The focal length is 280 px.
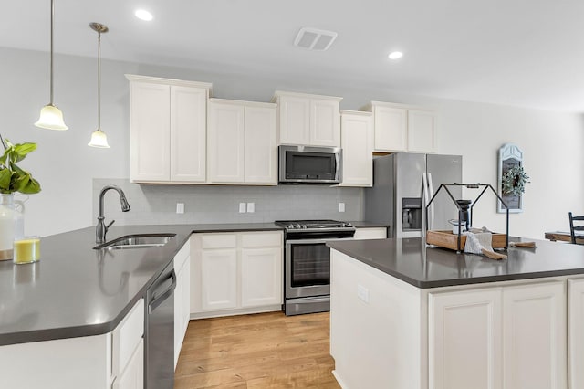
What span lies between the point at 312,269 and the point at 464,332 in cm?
209

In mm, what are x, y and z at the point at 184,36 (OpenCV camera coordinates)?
(-1037, -1523, 2732)

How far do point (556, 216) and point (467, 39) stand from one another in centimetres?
419

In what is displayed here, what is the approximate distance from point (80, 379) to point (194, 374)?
1554 mm

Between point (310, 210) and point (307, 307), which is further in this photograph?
point (310, 210)

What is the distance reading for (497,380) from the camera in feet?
3.95

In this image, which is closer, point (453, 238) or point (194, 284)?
point (453, 238)

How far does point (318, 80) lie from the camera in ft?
12.5

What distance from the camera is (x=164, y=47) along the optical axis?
9.66 feet

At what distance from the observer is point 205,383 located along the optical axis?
194 centimetres

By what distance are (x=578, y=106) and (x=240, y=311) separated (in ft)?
20.9

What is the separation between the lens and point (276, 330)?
274 centimetres

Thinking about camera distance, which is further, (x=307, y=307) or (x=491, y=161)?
(x=491, y=161)

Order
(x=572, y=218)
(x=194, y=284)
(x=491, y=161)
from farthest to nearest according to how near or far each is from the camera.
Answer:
(x=491, y=161) → (x=572, y=218) → (x=194, y=284)

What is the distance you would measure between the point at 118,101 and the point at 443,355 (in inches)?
148

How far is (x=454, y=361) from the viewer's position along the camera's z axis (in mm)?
1151

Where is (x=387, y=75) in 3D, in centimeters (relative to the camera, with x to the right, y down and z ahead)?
(122, -153, 362)

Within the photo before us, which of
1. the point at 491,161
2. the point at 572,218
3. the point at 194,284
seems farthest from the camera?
the point at 491,161

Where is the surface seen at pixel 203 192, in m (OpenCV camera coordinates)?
(-1.10, -0.03, 3.49)

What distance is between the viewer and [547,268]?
50.3 inches

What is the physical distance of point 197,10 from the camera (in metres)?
2.33

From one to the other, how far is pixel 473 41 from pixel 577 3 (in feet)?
2.42

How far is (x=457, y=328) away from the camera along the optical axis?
3.80ft
